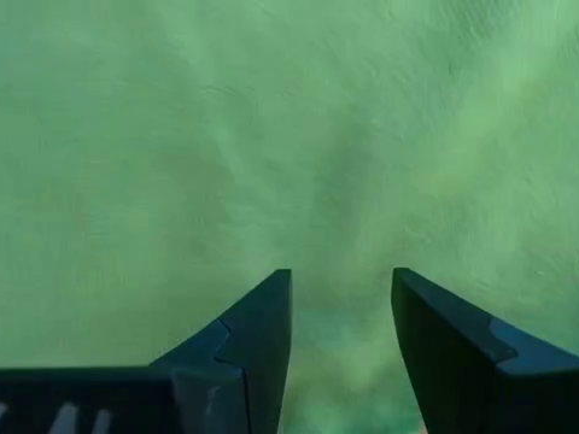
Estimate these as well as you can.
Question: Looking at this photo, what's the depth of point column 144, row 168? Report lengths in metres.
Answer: 0.123

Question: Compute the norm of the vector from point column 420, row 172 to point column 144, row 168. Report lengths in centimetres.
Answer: 8.7

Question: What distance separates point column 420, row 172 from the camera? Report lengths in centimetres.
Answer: 12.3

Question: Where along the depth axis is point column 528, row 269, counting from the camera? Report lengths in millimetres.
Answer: 122

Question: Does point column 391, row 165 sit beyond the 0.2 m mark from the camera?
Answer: No.

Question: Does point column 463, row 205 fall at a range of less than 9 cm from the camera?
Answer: No.

